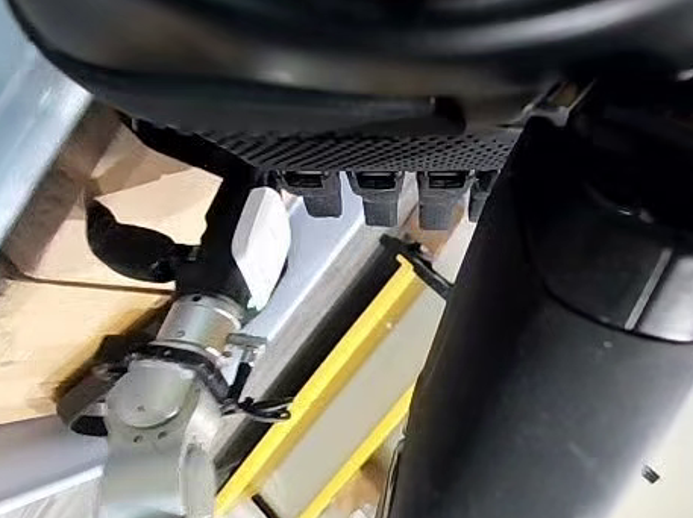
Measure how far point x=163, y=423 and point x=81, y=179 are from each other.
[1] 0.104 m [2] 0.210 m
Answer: [2] 0.210 m
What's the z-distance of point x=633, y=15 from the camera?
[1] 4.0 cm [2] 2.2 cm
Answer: [1] 4.0 cm
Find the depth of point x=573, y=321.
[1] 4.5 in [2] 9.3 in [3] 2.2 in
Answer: [3] 2.2 in
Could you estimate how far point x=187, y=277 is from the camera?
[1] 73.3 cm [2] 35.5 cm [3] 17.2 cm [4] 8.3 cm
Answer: [2] 35.5 cm
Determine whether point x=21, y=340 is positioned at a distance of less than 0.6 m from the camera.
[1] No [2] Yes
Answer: [2] Yes
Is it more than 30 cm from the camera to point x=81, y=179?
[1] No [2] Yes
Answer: [2] Yes
